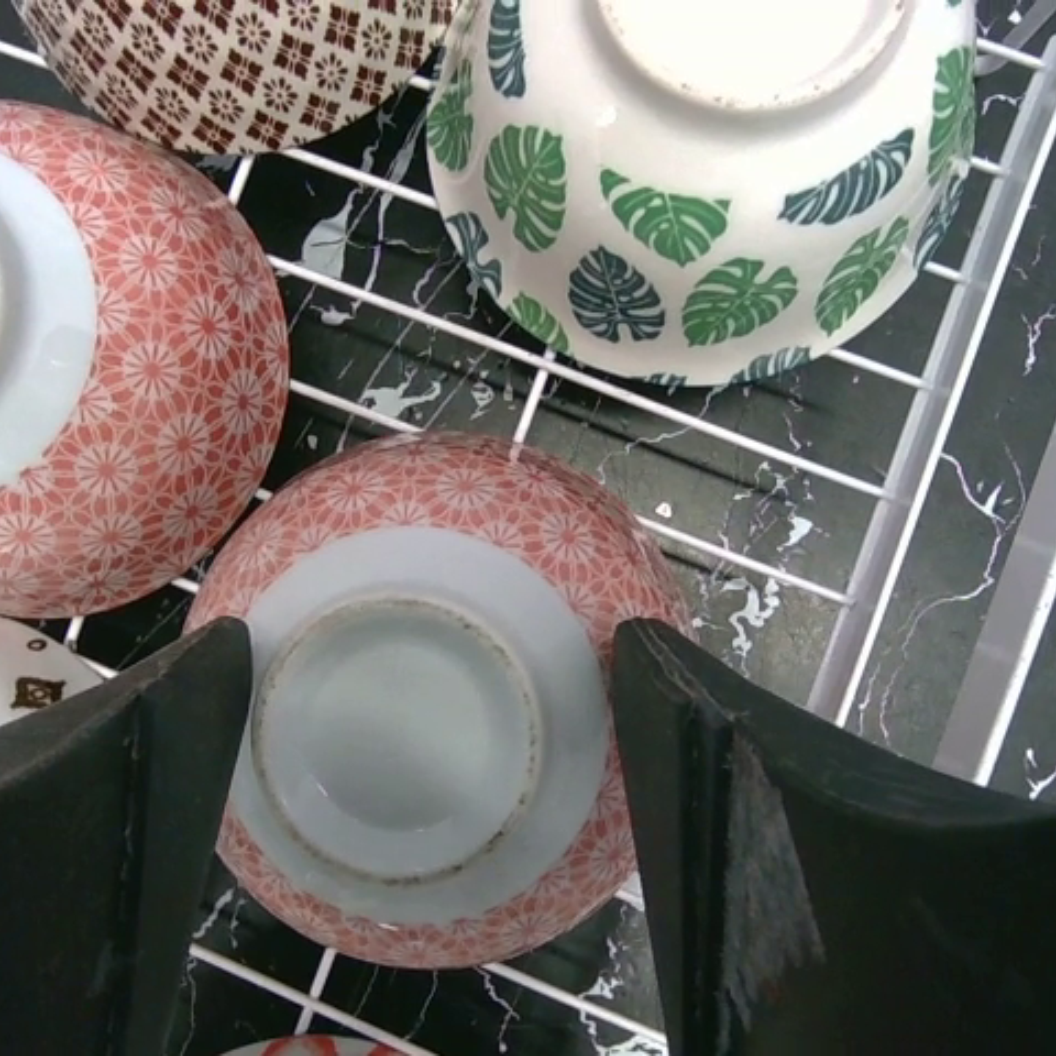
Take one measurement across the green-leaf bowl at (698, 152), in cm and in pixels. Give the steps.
True size ≈ 11.1 cm
Edges: (436, 193), (958, 193)
Size in the image = 958 - 436 = 522 px
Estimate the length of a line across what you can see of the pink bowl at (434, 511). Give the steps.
True size ≈ 10.3 cm
Edges: (363, 958), (479, 436)
Size in the image = √((479 - 363)² + (958 - 436)²) = 535 px
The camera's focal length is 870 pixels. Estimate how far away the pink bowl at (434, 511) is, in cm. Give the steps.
Depth = focal length · true size / size in the image = 870 · 10.3 / 535 = 16.7 cm
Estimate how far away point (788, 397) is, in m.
0.238
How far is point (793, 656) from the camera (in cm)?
23.6
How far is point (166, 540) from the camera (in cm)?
18.4
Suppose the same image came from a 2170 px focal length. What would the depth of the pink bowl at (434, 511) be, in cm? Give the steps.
Depth = focal length · true size / size in the image = 2170 · 10.3 / 535 = 41.8 cm
